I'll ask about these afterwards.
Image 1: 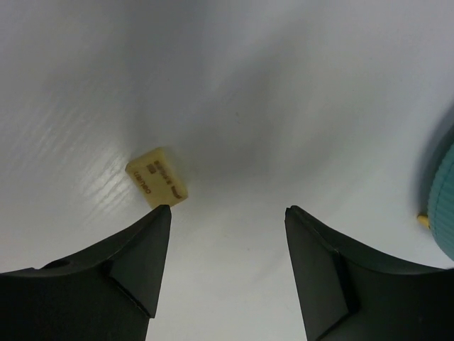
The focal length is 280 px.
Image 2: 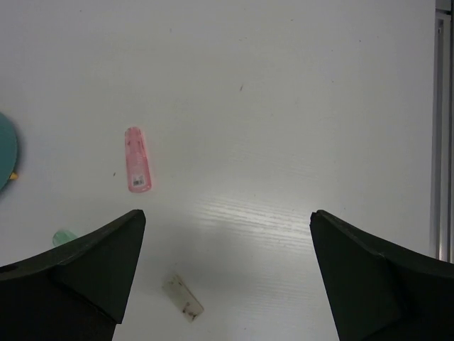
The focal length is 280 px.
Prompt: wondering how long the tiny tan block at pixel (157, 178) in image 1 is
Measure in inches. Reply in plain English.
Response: Around 1.3 in long.

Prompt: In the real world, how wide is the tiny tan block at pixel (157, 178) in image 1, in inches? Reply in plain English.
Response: 0.8 in or so.

